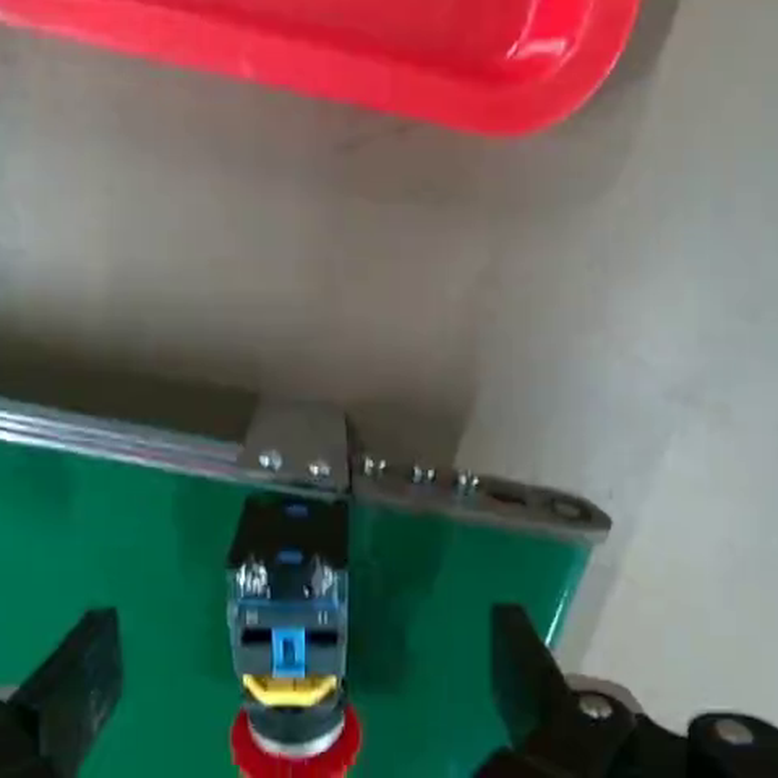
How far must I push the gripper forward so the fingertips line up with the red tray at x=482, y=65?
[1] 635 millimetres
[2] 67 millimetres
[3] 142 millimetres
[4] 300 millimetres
2
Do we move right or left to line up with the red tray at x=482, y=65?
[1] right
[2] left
1
